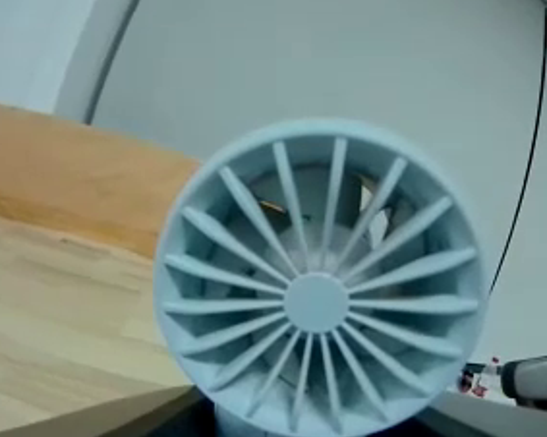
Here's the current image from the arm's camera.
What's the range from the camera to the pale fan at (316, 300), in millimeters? 54
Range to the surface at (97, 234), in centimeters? 64.4
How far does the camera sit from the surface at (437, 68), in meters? 1.003
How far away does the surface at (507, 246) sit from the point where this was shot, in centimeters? 114.9
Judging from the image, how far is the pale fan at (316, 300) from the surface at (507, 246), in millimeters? 1550
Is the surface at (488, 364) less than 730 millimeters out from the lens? no
